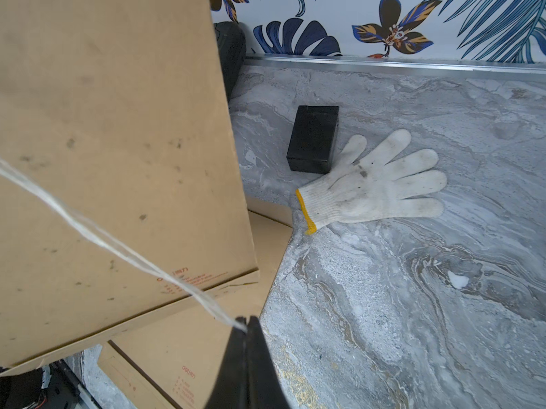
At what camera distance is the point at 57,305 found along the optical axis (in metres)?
0.141

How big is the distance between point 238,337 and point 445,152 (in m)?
0.423

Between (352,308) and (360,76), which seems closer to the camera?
(352,308)

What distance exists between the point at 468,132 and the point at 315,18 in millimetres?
335

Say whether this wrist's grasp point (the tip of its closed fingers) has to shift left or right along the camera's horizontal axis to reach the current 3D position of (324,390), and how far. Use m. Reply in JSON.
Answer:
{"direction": "right", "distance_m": 0.074}

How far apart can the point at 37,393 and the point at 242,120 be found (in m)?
0.617

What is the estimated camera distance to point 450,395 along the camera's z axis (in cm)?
28.7

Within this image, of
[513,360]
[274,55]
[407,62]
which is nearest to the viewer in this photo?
[513,360]

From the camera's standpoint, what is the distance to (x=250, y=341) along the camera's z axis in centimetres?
7.7

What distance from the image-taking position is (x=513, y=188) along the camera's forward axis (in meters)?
0.344

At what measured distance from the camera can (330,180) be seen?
0.399 metres

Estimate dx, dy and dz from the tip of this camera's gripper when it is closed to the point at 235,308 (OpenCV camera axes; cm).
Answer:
(-5.2, 10.7, 27.0)

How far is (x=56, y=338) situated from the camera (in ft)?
0.565

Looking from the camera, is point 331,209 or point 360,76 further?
point 360,76

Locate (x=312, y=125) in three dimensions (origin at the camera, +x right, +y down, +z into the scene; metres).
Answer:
(0.064, -0.126, 0.399)

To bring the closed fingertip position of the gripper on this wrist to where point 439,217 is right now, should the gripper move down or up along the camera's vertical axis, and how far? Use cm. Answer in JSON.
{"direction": "up", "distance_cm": 3.2}

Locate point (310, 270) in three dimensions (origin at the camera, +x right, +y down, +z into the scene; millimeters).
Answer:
(55, 95, 363)

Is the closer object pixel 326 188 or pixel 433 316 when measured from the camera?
pixel 433 316

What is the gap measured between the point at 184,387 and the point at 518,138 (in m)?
0.595

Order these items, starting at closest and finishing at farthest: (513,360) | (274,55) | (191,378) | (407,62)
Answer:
(513,360)
(191,378)
(407,62)
(274,55)

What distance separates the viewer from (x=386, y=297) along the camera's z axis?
0.331 m

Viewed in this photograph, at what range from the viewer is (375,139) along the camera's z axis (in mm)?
412

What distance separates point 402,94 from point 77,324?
54.2cm

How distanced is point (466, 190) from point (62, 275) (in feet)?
1.514

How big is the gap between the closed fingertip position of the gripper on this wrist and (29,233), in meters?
0.107

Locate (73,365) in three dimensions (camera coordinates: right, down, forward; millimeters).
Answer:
(-375, 283, 395)

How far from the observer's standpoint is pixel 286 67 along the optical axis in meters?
0.523
